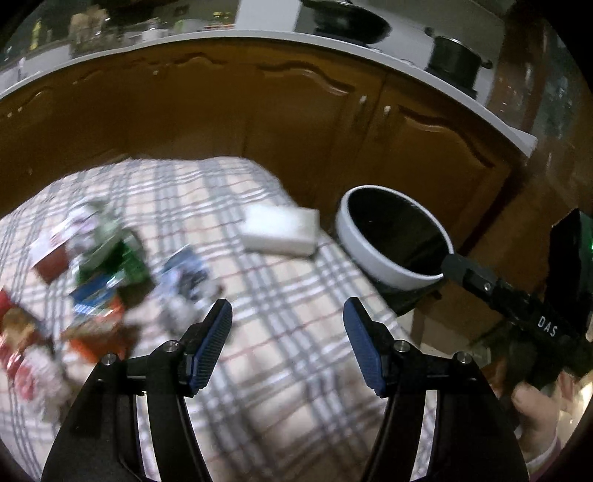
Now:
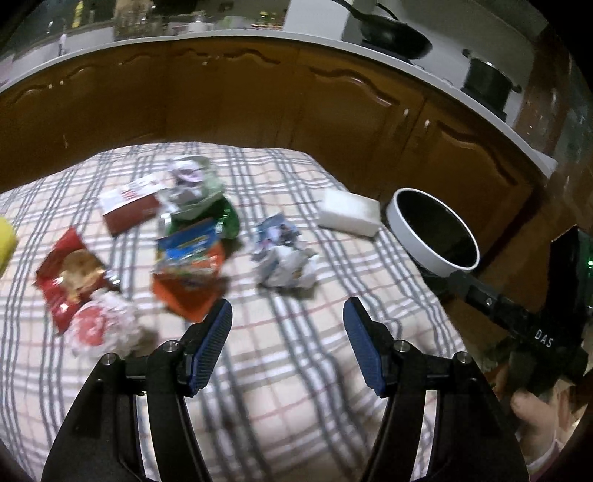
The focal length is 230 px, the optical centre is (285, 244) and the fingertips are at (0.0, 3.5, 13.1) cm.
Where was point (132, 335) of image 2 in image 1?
[57, 391]
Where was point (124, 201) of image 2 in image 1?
[50, 248]
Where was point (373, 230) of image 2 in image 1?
[310, 248]
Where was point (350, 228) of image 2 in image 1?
[283, 249]
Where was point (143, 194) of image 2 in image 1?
[64, 240]
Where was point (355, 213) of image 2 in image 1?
[285, 230]
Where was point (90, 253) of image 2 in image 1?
[22, 309]
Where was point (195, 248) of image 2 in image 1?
[98, 301]
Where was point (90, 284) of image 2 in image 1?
[25, 340]
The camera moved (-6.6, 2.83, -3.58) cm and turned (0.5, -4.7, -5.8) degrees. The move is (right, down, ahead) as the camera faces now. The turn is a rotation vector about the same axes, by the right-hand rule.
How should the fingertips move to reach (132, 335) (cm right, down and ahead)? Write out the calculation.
Same point in image 1: (57, 391)
Lens distortion: too large to triangulate
Depth by eye ~ 12.1 cm
Right of the camera ~ -10.4 cm
Down from the camera ~ 6.2 cm
From the fingertips = (right, down, depth) - fingertips = (-10.4, 6.2, 12.1) - (0.0, 3.5, 13.1) = (-10.4, 2.7, -1.0) cm
Between the fingers? no
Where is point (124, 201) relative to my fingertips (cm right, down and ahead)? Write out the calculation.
Same point in image 1: (50, 248)
Lens distortion: too large to triangulate
Depth by eye ~ 20.2 cm
Right of the camera ~ -17.6 cm
Down from the camera ~ -4.7 cm
From the fingertips = (right, down, depth) - fingertips = (-17.6, -4.7, 20.2) - (0.0, 3.5, 13.1) = (-17.6, -8.2, 7.1) cm
Between the fingers? no
